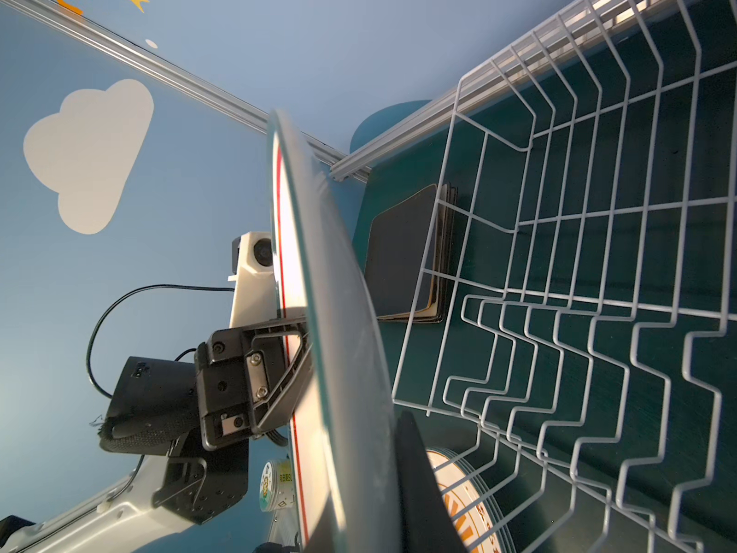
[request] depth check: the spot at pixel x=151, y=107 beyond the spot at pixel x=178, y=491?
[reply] Yes.
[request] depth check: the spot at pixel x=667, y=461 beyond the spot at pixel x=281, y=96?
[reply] No.
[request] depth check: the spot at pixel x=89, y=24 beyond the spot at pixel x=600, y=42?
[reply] Yes.
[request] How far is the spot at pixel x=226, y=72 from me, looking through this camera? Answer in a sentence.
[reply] It's roughly 62.7 cm from the lens.
